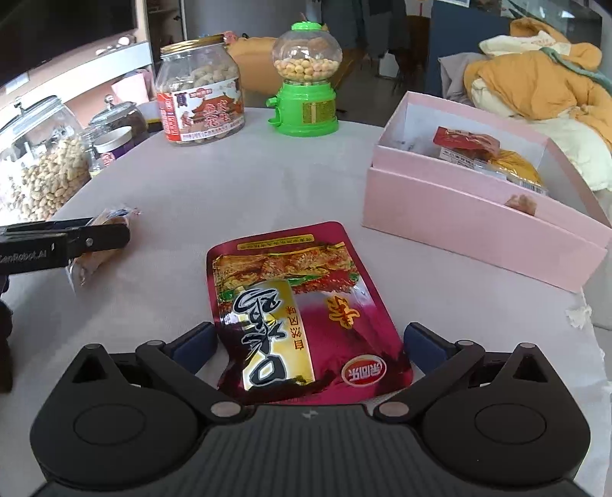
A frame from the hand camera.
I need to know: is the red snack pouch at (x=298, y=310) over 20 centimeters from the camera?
No.

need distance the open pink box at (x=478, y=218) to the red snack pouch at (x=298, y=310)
Measured point to point, the open pink box at (x=478, y=218) and the red snack pouch at (x=298, y=310) are 13 centimeters apart.

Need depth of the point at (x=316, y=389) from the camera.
The photo places the point at (x=316, y=389) at a depth of 11 centimeters.

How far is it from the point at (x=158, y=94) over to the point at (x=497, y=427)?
The point at (x=497, y=427) lies at a distance from the point at (x=158, y=94) of about 43 centimeters.

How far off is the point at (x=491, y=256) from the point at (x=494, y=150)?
The straight-line distance between the point at (x=494, y=150) and the point at (x=491, y=256) is 13 centimeters.

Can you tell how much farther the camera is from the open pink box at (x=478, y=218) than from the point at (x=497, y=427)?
The camera's distance to the open pink box at (x=478, y=218) is greater than its distance to the point at (x=497, y=427) by 12 centimeters.

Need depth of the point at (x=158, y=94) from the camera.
Looking through the camera, the point at (x=158, y=94) is about 29 centimeters away.

